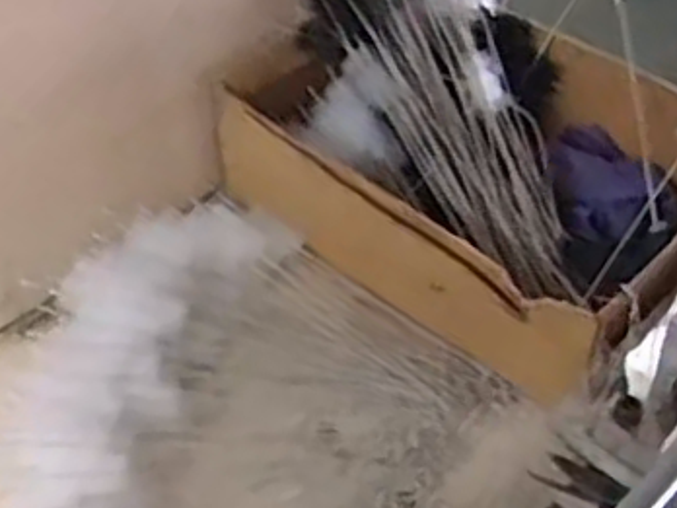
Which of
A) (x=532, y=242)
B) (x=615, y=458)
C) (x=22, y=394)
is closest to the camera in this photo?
(x=615, y=458)

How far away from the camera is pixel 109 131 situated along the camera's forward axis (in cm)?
64.2

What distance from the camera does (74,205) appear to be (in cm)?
64.9

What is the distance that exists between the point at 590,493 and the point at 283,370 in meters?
0.178

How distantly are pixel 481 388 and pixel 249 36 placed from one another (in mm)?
255

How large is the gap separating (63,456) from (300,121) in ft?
0.852

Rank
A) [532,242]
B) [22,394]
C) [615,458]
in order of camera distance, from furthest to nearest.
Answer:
[532,242] → [22,394] → [615,458]

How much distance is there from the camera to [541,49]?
0.712 meters

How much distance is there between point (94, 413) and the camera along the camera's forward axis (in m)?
0.574

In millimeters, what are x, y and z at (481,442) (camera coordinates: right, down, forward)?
(77, 101, 595)

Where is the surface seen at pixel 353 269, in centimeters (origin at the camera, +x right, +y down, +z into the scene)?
(0.9, 0.9, 66.7)

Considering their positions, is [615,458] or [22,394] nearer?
[615,458]

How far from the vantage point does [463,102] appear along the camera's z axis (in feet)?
2.171

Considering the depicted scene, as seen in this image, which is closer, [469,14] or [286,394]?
[286,394]

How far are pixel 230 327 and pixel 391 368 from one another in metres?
0.090

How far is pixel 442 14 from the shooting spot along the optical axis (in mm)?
685

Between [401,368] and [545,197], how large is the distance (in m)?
0.135

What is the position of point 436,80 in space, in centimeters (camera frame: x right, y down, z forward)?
(6.0, -10.5, 67.5)

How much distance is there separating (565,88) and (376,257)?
187 mm

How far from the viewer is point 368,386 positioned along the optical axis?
608 mm

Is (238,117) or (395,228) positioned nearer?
(395,228)

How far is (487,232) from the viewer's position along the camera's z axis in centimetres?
63.7

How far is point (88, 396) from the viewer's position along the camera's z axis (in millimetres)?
579
